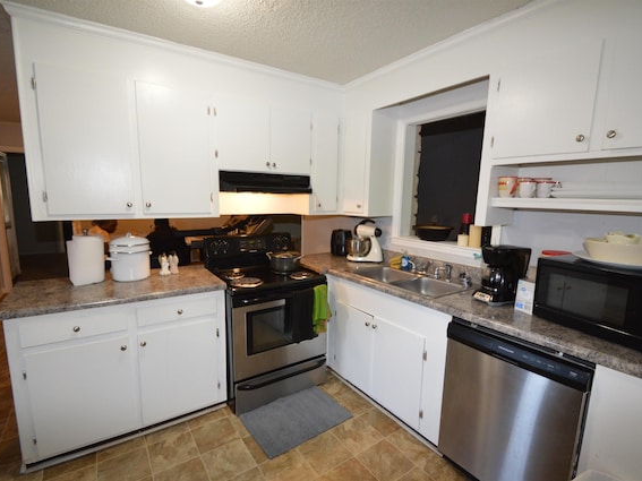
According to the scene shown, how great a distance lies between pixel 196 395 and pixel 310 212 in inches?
64.0

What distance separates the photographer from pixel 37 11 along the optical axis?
5.64 feet

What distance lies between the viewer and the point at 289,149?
2623 millimetres

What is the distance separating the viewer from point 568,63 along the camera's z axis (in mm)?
1449

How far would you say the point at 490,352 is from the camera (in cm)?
151

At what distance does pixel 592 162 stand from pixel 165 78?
8.53 ft

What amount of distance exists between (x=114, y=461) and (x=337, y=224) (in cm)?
245

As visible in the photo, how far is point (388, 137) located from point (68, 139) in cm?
226

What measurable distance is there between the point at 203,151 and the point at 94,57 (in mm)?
773

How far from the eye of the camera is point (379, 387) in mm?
2218

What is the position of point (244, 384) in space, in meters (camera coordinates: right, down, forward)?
(-0.54, 1.01, 2.23)

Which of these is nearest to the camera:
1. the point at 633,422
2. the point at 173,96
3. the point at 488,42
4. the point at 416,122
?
the point at 633,422

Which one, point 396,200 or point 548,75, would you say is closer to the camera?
point 548,75

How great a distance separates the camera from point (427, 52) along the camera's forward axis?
2.07 m

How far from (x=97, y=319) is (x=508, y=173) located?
2.55 meters

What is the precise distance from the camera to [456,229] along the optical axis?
8.50 ft

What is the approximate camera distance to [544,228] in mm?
1883

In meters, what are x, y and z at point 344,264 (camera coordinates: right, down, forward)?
(0.21, 0.21, 2.72)

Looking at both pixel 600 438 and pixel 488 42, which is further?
pixel 488 42

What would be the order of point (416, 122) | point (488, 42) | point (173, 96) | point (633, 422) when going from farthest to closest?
point (416, 122) > point (173, 96) > point (488, 42) > point (633, 422)

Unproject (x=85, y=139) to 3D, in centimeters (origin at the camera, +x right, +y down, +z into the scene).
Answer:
(-141, -60, 192)

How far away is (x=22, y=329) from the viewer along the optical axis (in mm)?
1644

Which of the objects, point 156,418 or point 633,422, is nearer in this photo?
point 633,422
